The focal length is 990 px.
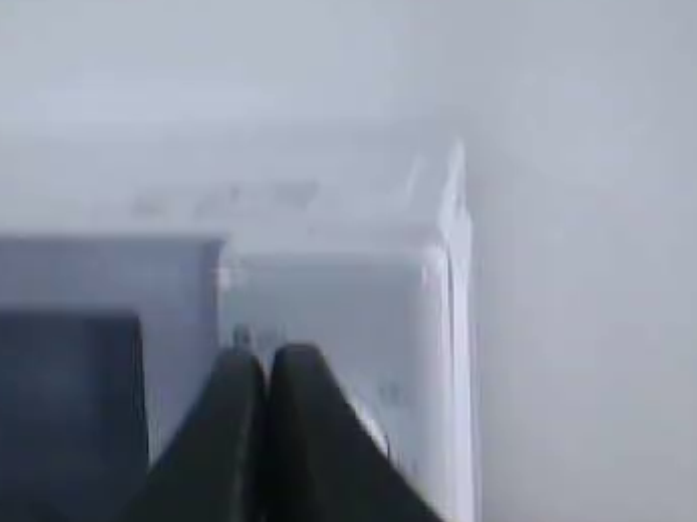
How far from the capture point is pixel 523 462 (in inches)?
27.30

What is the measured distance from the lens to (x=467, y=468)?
1.413ft

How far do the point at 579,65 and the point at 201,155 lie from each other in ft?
0.805

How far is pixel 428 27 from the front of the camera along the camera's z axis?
62.2cm

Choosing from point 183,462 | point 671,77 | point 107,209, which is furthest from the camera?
point 671,77

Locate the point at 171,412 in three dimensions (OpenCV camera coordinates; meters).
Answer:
(-0.066, 0.056, 0.373)

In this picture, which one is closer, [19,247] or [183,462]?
[183,462]

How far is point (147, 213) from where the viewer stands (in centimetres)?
43.0

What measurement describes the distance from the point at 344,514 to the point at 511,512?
64.5 cm

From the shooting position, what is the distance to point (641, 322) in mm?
658

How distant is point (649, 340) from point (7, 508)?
15.84 inches

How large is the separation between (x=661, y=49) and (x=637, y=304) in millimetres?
162

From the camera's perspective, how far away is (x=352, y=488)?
0.288 ft

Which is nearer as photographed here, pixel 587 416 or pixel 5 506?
pixel 5 506

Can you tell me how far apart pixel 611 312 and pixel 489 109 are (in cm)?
15.2

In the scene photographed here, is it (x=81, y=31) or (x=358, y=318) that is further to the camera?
(x=81, y=31)

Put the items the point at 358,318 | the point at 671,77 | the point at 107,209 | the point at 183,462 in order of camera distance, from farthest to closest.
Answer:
the point at 671,77, the point at 107,209, the point at 358,318, the point at 183,462

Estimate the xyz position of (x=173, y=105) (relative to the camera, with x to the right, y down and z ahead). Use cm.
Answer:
(-11.8, -10.5, 65.6)

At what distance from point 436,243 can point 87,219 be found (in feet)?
0.534

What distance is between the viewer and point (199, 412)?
10.2 centimetres

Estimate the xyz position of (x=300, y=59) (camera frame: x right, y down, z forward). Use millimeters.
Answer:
(-31, -132, 637)

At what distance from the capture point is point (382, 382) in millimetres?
349

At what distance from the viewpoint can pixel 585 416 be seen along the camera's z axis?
2.230 ft
